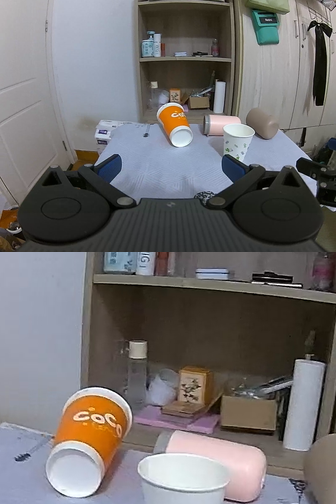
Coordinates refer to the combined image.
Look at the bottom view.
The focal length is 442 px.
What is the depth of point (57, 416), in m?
1.281
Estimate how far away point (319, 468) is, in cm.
45.8
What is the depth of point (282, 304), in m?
0.999
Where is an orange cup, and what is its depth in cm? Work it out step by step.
Pixel: (89, 440)
Endpoints: (55, 431), (117, 453)
Span in pixels = √((117 − 55)² + (453 − 431)²) = 66 px
Actual span ≈ 7.1 cm
Depth = focal length × actual span ÷ span in pixels = 442 × 7.1 ÷ 66 = 47.5 cm
